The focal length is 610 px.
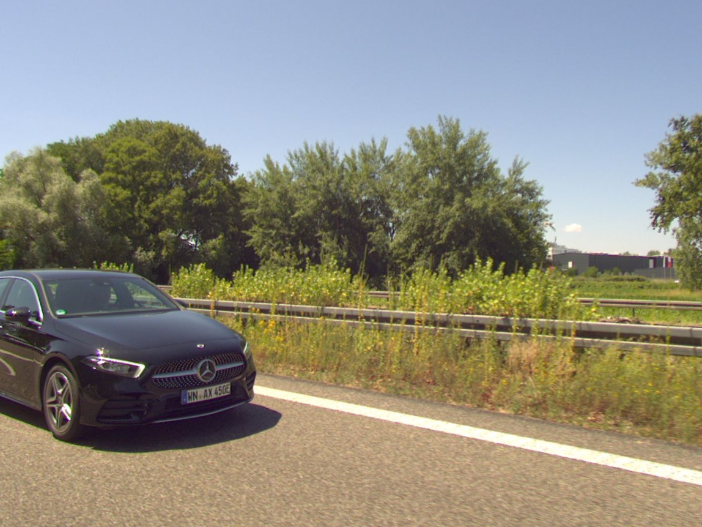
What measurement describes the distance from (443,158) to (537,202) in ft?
27.8

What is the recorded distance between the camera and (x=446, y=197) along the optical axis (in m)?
35.3

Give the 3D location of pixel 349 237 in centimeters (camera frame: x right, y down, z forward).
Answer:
(-12, -175, 4272)

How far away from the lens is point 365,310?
369 inches

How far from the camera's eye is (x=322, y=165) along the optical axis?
44.9 metres

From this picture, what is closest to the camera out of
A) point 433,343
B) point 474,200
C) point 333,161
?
point 433,343

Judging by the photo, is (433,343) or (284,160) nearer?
(433,343)

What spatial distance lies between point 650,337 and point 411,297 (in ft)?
11.3

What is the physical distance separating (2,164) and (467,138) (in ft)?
219

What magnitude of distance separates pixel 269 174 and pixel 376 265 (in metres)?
10.5

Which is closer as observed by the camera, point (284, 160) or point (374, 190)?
point (374, 190)

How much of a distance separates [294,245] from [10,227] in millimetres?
48935

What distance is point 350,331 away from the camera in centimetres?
925

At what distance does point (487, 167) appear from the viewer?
36.6 meters

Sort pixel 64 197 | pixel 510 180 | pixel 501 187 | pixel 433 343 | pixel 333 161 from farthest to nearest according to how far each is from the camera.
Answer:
pixel 64 197 → pixel 333 161 → pixel 510 180 → pixel 501 187 → pixel 433 343

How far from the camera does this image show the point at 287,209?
45386 millimetres

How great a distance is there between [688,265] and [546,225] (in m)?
50.9

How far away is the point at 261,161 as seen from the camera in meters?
48.7

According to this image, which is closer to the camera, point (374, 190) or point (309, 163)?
point (374, 190)

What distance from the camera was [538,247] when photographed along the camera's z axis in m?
39.9

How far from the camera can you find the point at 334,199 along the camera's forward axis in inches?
1676

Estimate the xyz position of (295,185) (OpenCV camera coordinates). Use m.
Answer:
(-4.31, -5.89, 47.35)

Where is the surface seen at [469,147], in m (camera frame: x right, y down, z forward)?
(6.86, -6.50, 35.35)
